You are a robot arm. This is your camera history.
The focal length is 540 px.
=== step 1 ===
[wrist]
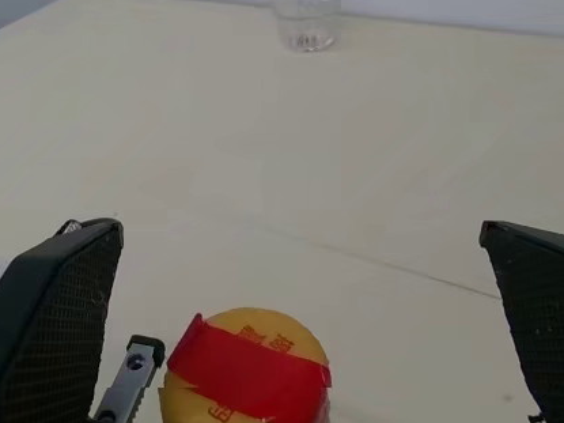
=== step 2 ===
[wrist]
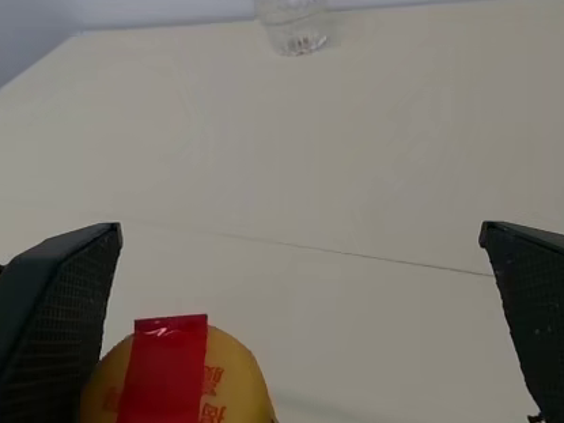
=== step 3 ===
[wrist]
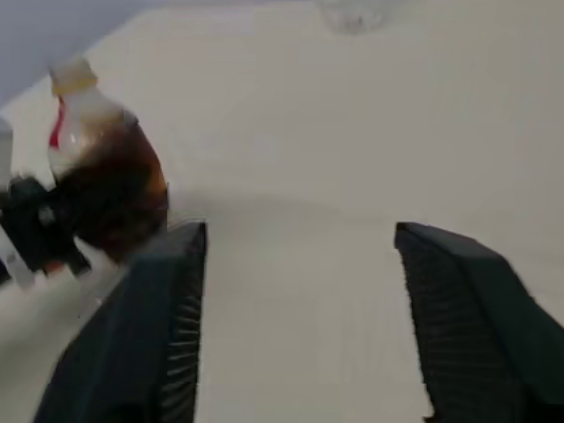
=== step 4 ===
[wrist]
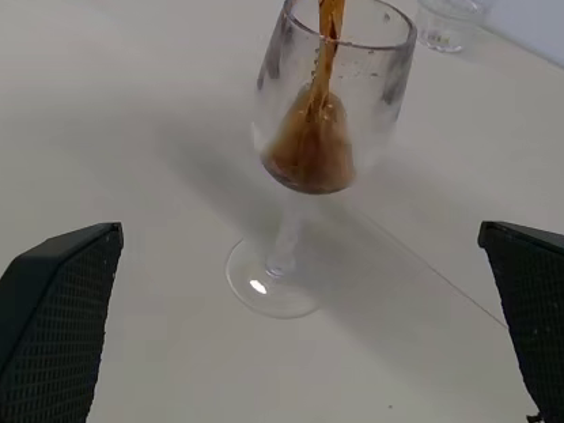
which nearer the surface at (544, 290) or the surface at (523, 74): The surface at (544, 290).
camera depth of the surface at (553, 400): 0.084 metres.
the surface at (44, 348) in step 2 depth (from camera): 0.065 metres.
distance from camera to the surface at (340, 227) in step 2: 0.389 metres.
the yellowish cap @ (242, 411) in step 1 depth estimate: 0.088 metres.
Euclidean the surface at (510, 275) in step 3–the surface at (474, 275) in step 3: 0.005 metres.
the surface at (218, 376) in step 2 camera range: 0.077 metres.
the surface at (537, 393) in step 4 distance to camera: 0.088 metres.
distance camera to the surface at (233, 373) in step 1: 0.093 metres.
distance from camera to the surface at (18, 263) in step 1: 0.072 metres.
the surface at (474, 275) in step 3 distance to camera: 0.077 metres.
